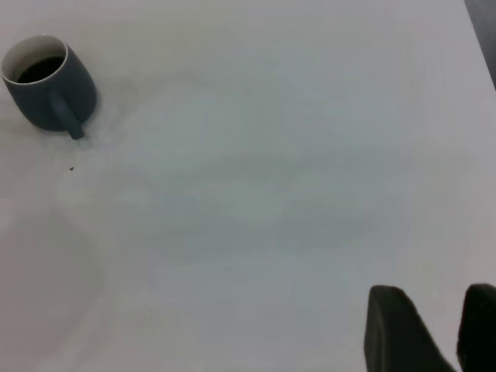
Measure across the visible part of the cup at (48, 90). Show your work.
True span ≈ 9.0 cm
Edge pixels: (20, 109), (84, 66)
Span in the image = √((84 − 20)² + (109 − 66)²) = 77 px
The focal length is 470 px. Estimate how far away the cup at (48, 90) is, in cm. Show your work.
Distance = focal length × true span / span in the image = 470 × 9.0 / 77 = 54.9 cm
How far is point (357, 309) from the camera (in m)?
0.472
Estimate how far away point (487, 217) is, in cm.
51.7
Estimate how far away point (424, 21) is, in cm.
67.0
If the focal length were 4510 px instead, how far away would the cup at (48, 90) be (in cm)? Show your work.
Distance = focal length × true span / span in the image = 4510 × 9.0 / 77 = 527.1 cm
